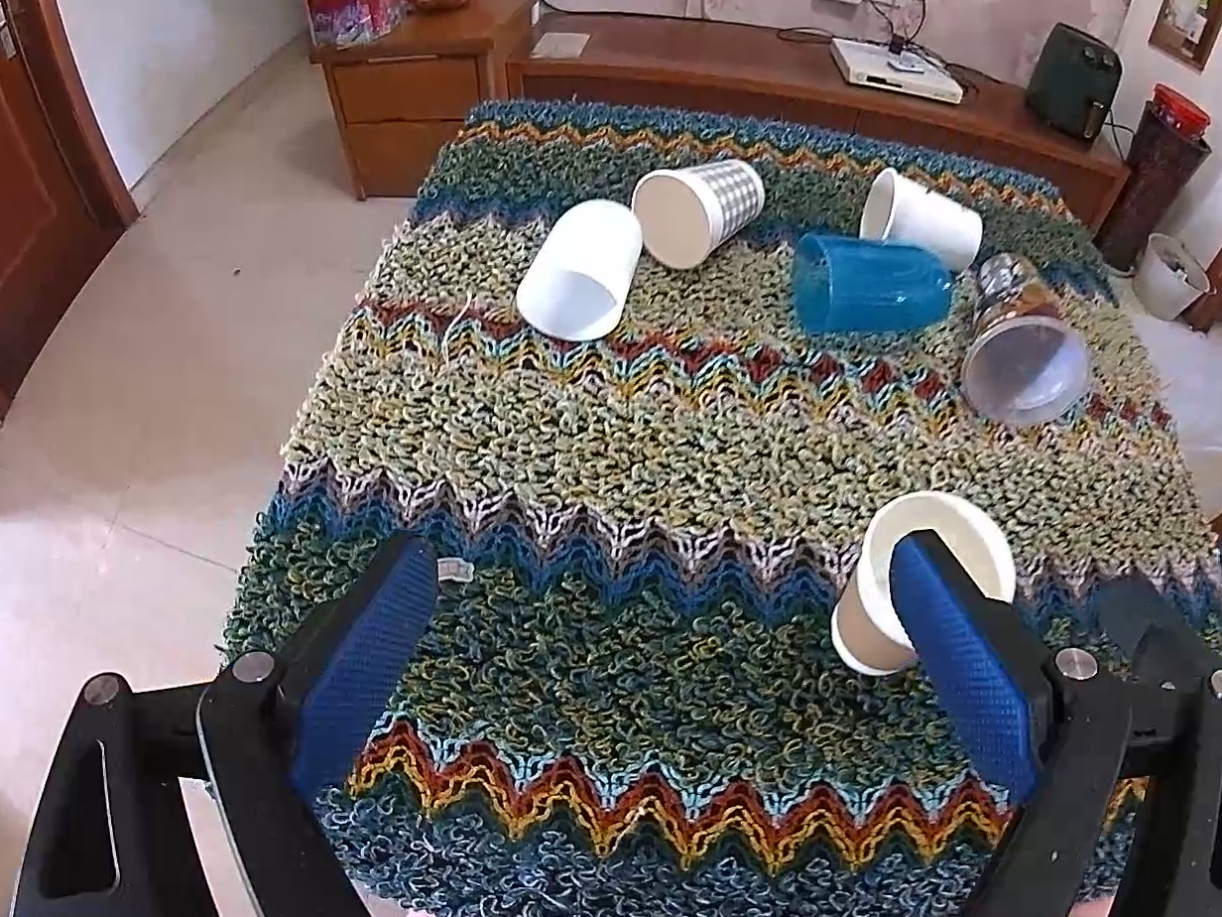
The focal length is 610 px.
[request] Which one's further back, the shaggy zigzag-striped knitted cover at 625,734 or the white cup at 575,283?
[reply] white cup
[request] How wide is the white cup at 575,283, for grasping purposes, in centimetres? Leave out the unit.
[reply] 6.2
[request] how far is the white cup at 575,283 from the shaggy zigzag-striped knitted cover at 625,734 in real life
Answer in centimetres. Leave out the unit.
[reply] 25.0
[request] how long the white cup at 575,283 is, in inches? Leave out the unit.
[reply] 3.9
